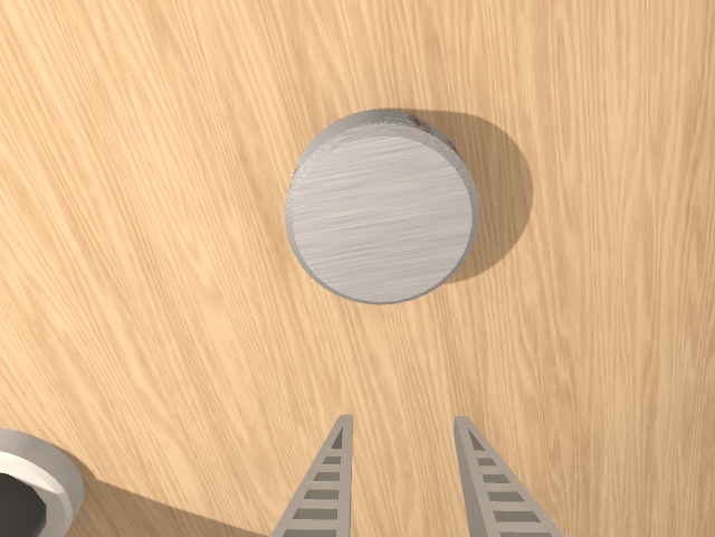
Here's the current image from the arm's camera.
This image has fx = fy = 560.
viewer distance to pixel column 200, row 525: 38.3 cm.
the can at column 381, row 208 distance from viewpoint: 24.0 cm.
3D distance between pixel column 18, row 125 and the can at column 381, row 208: 17.2 cm.
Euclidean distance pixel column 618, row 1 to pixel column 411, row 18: 8.6 cm.
